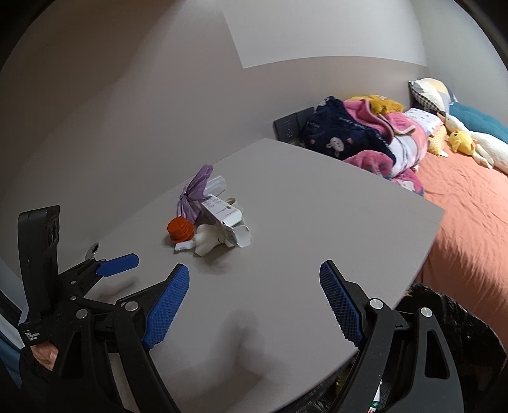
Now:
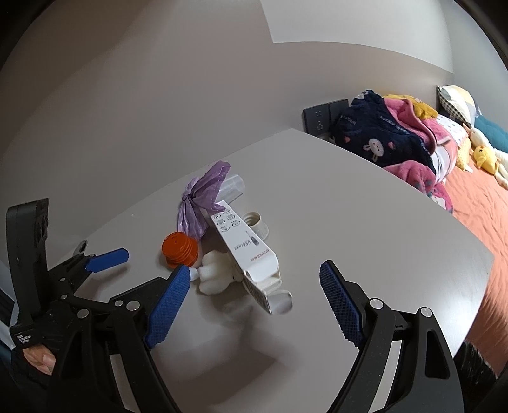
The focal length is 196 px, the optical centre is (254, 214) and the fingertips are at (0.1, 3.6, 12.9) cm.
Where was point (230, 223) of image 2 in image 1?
[214, 203]
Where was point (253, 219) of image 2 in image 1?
[231, 203]
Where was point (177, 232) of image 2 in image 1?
[178, 217]
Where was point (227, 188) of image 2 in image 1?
[213, 186]
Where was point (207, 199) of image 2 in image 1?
[198, 191]
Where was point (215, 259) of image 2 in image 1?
[205, 228]
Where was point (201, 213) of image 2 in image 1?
[195, 204]
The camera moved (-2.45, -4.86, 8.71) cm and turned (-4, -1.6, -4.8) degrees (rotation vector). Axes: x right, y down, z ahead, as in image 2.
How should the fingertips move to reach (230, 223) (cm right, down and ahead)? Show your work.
In image 1: (214, 203)
Lens distortion: small
Without the rotation = (214, 203) rotated by (4, 1.6, 4.8) degrees = (221, 186)
Shift in y = 186 - 223 = -37 px
Pixels from centre = 186 - 214 = -28 px
Depth = (focal length * move down - pixels from centre * move ahead) / shift = (196 * (-4.86) - (-28) * 8.71) / (-37) = (-952.56 - (-243.88)) / (-37) = -708.68 / (-37) = 19.2 cm
Right of the camera = (x - centre x) * depth / focal length = (230 - 254) * 19.2 / 196 = -2.4 cm
Down from the camera = (y - centre y) * depth / focal length = (223 - 214) * 19.2 / 196 = 0.9 cm
From the fingertips = (right, down, depth) - fingertips = (-2.4, 0.9, 19.2) - (0.1, 3.6, 12.9) = (-2.5, -2.7, 6.3) cm
Between the fingers? no
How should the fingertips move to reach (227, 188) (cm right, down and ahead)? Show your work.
In image 1: (213, 186)
Lens distortion: too large to triangulate
Depth by eye ≈ 27.2 cm
Right of the camera = (x - centre x) * depth / focal length = (227 - 254) * 27.2 / 196 = -3.7 cm
Down from the camera = (y - centre y) * depth / focal length = (188 - 214) * 27.2 / 196 = -3.6 cm
From the fingertips = (right, down, depth) - fingertips = (-3.7, -3.6, 27.2) - (0.1, 3.6, 12.9) = (-3.8, -7.2, 14.3) cm
Between the fingers? no
